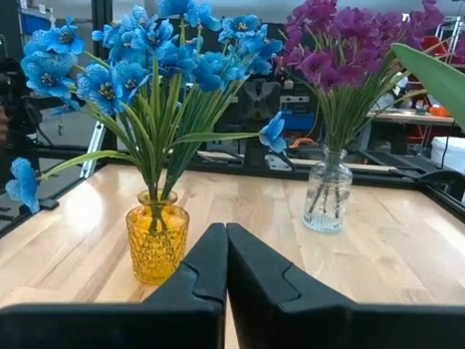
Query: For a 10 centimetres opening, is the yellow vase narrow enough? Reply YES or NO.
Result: YES
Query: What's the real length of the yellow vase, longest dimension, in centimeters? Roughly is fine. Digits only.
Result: 10
